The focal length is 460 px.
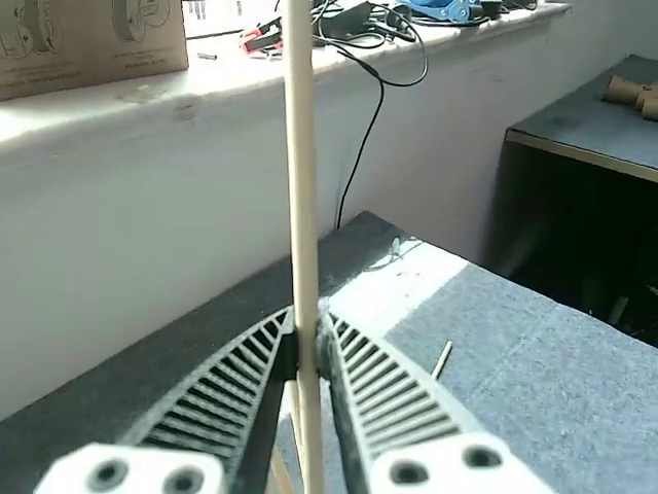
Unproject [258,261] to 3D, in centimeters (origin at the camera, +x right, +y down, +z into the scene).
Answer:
(-9.4, 2.0, 60.8)

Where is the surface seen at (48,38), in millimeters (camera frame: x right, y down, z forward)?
(-220, -163, 364)

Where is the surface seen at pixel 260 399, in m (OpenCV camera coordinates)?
(-0.014, 0.032, 0.097)

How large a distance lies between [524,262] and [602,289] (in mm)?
264

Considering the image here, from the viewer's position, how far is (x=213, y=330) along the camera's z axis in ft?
1.728

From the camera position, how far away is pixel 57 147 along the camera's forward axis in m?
0.349

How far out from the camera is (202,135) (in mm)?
458

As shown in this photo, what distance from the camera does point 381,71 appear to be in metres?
0.630

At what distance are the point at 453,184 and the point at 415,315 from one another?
20.73 inches

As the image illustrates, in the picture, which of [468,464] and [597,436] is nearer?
[468,464]

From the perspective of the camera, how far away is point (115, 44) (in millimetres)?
401

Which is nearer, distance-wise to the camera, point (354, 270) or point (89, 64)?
point (89, 64)

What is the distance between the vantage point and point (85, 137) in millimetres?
362

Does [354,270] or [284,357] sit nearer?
[284,357]

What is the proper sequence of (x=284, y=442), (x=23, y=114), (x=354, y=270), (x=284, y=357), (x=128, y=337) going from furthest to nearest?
(x=354, y=270) → (x=128, y=337) → (x=284, y=442) → (x=23, y=114) → (x=284, y=357)

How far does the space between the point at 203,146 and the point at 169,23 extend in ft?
0.369

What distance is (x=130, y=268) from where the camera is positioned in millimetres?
461

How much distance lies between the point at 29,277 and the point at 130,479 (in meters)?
0.386

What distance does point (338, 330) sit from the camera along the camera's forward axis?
121 millimetres

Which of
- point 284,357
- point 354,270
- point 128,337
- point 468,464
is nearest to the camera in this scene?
point 468,464

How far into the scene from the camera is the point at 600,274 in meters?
1.584

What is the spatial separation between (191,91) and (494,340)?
0.410 meters

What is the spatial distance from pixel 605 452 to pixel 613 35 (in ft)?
5.001
